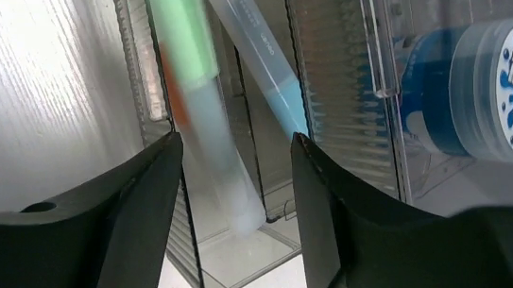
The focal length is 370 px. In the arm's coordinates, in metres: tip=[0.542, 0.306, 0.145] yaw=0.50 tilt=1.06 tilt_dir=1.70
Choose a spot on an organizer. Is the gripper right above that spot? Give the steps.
Organizer: at (327, 9)
Where the gripper would land: (145, 132)
Gap right in the image ~ 0.037 m
Gap up in the image ~ 0.056 m
Image right, in the arm's axes = (cos(yaw), sin(yaw)) = (cos(0.50), sin(0.50)) = (0.878, 0.479)
Image up, in the arm's axes = (-sin(yaw), cos(yaw)) = (-0.479, 0.878)
Move = gap right * image right + gap up * image up = 0.037 * (0.878, 0.479) + 0.056 * (-0.479, 0.878) = (0.006, 0.067) m
Target = tip + move = (0.542, 0.306) + (0.006, 0.067) = (0.548, 0.373) m
Length of the move = sqrt(0.006**2 + 0.067**2) = 0.067 m
Lined up (within 0.02 m)? 0.067 >= 0.02, so no
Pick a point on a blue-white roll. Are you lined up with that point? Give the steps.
Blue-white roll: at (478, 90)
Where the gripper would land: (145, 132)
Gap right in the image ~ 0.080 m
Gap up in the image ~ 0.021 m
Image right, in the arm's axes = (cos(yaw), sin(yaw)) = (cos(0.50), sin(0.50)) = (0.878, 0.479)
Image up, in the arm's axes = (-sin(yaw), cos(yaw)) = (-0.479, 0.878)
Move = gap right * image right + gap up * image up = 0.080 * (0.878, 0.479) + 0.021 * (-0.479, 0.878) = (0.060, 0.057) m
Target = tip + move = (0.542, 0.306) + (0.060, 0.057) = (0.602, 0.363) m
Length of the move = sqrt(0.060**2 + 0.057**2) = 0.083 m
Lined up (within 0.02 m)? 0.083 >= 0.02, so no
